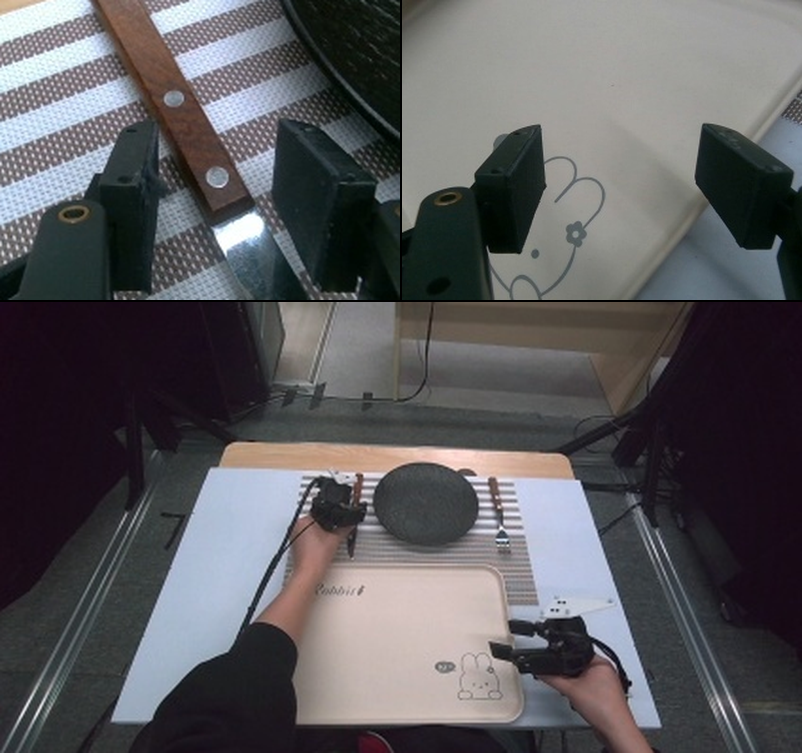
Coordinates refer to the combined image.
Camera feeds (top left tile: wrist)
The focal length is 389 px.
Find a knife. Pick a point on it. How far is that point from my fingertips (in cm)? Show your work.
Where the fingertips would meet: pixel (213, 155), depth ~ 11.2 cm
Knife: pixel (188, 143), depth ~ 10.8 cm
Ahead = object depth - fingertip depth = 10.8 - 11.2 = -0.4 cm
Right of the fingertips ~ -0.7 cm
Down from the fingertips ~ -0.3 cm
Straight-line distance = sqrt(ahead**2 + right**2 + down**2) = sqrt((-0.4)**2 + (-0.7)**2 + (-0.3)**2) = 0.9 cm
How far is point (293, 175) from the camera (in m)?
0.085
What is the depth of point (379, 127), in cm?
9.2
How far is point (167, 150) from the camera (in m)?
0.117
